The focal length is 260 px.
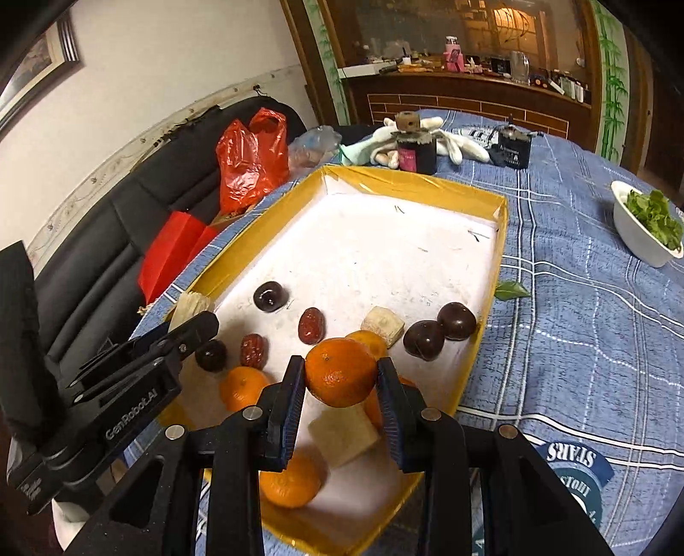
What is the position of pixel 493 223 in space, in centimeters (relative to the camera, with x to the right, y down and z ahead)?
(16.0, -7.4, 23.0)

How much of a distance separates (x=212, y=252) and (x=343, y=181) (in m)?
0.184

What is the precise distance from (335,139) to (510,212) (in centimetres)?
93.0

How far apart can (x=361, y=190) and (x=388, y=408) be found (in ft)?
0.897

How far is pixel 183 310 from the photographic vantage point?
15.7 cm

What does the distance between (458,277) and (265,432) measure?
0.640 ft

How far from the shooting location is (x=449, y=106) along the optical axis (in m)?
0.829

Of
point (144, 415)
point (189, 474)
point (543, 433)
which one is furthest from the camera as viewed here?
point (543, 433)

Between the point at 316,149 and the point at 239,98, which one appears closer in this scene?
the point at 316,149

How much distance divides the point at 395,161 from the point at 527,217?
0.196 metres

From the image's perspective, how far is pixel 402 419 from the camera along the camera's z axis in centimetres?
7.6

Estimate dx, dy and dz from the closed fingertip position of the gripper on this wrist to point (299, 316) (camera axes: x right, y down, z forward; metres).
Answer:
(-0.034, -0.018, 0.091)

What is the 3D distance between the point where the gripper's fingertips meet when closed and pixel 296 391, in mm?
40

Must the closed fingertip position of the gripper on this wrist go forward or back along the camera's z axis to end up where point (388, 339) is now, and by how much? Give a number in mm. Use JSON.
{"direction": "forward", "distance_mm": 40}

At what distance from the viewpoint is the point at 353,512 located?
118 mm

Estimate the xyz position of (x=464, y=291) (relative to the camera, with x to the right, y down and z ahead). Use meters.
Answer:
(0.104, -0.003, 0.200)

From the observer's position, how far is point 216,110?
0.938 m

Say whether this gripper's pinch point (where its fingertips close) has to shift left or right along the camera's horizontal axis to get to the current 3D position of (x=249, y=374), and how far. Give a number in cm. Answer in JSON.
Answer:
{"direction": "left", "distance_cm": 6.2}

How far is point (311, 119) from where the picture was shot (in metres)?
1.463

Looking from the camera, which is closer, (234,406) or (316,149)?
(234,406)

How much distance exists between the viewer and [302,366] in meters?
0.112

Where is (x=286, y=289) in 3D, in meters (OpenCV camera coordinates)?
(-0.048, -0.005, 0.243)

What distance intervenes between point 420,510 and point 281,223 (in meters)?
0.295

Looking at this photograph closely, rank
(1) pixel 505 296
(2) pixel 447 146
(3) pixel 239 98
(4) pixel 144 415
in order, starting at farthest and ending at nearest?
(3) pixel 239 98 > (2) pixel 447 146 > (1) pixel 505 296 > (4) pixel 144 415

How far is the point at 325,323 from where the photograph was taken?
21.0 centimetres

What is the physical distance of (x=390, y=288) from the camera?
0.218 meters

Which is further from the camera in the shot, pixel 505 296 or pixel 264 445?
pixel 505 296
